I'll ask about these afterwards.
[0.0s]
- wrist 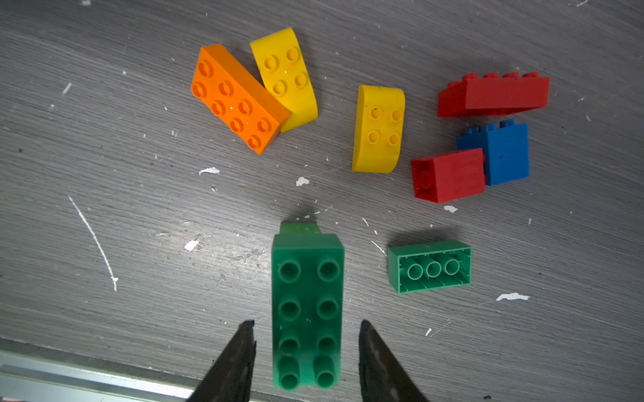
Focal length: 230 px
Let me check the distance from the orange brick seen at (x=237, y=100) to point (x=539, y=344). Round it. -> 36 centimeters
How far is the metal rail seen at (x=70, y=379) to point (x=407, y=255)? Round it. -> 31 centimeters
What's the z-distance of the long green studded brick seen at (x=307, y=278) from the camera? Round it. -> 9 centimeters
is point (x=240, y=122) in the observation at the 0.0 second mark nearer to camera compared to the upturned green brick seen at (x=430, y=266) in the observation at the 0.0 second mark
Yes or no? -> yes
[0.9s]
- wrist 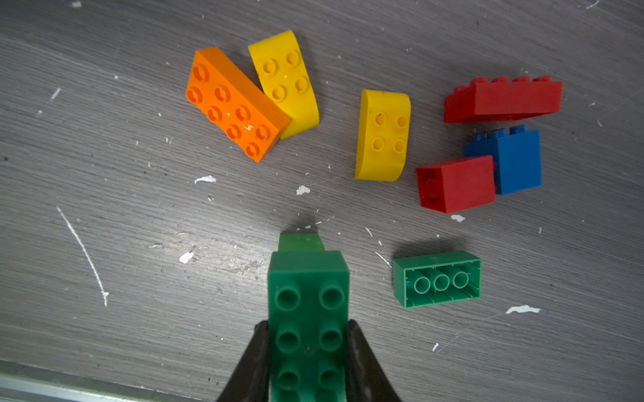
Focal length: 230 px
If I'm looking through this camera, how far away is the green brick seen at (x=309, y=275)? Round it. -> 8 centimeters
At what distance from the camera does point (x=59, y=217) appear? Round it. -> 17 centimeters
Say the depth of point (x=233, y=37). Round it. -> 16 centimeters
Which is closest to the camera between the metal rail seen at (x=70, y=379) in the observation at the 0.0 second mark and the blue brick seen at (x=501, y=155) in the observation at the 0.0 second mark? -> the blue brick
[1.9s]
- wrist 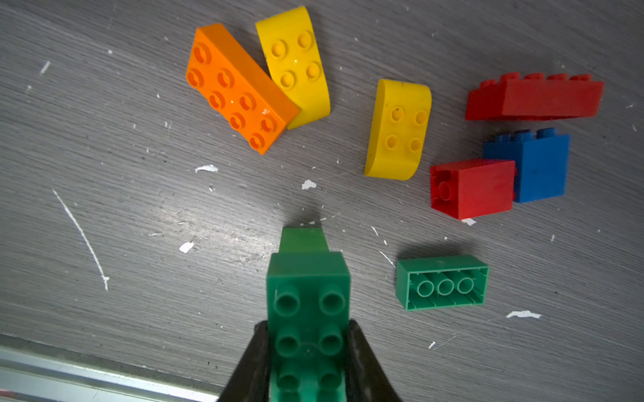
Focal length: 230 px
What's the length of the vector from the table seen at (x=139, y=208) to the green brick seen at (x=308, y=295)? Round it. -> 15 centimeters
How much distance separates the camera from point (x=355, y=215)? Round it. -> 18 centimeters
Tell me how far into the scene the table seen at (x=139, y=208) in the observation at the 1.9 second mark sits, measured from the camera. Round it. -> 17 centimeters
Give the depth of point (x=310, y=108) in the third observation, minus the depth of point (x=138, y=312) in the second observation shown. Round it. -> -4 centimeters
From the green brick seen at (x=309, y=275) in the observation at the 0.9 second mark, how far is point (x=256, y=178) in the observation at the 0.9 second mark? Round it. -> 11 centimeters
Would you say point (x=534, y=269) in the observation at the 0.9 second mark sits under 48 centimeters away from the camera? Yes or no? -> yes
